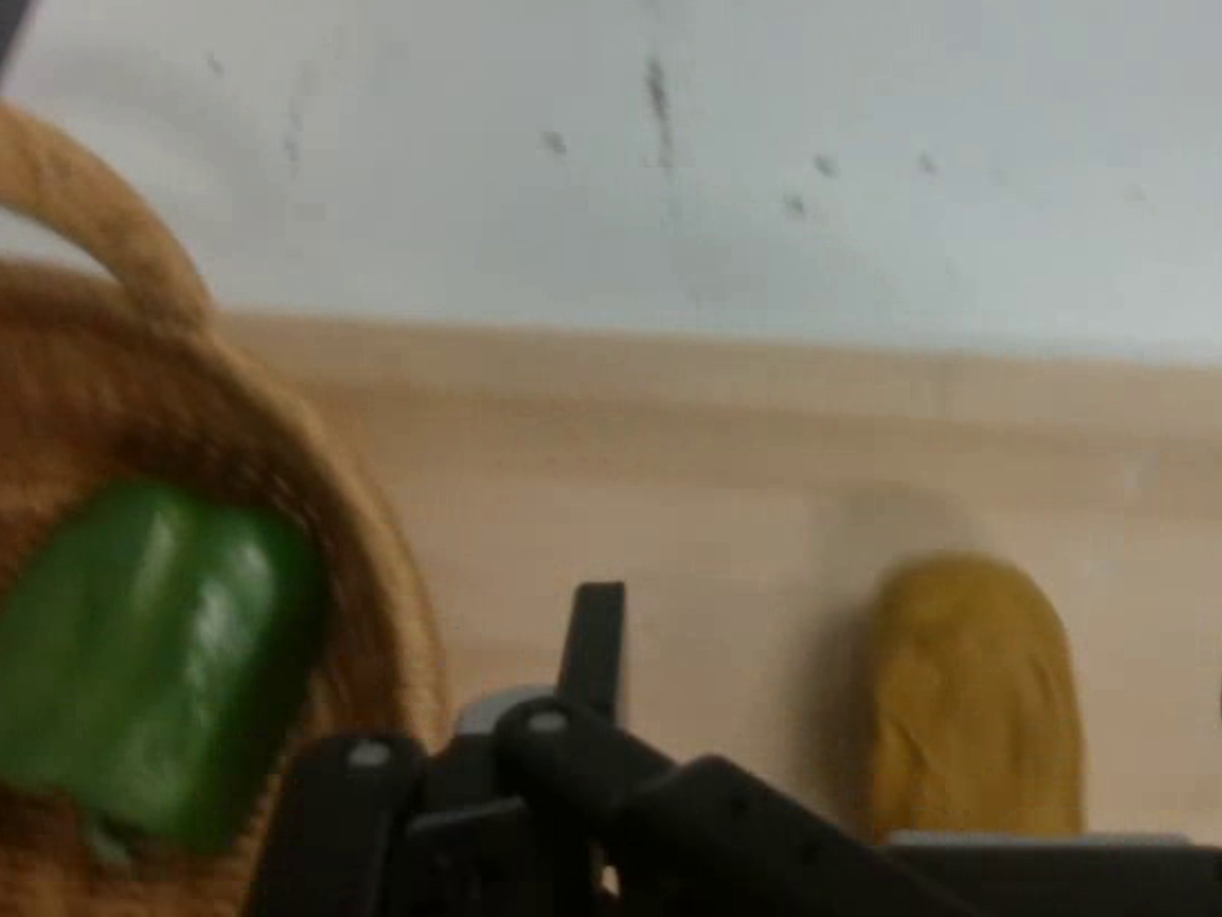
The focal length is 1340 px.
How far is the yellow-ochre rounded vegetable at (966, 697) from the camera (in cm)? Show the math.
Actual size ≈ 4.4 cm
Endpoints: (873, 697), (1075, 697)
Size in pixels = 1075 - 873 = 202 px
Distance from the camera = focal length · actual size / size in pixels = 1340 · 4.4 / 202 = 29.2 cm
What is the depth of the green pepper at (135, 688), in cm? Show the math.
Actual size ≈ 7.2 cm
Endpoints: (94, 819), (196, 495)
Size in pixels = √((196 - 94)² + (819 - 495)²) = 340 px
Distance from the camera = focal length · actual size / size in pixels = 1340 · 7.2 / 340 = 28.4 cm
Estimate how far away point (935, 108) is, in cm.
40.6
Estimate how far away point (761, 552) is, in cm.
36.3
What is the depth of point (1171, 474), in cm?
36.1
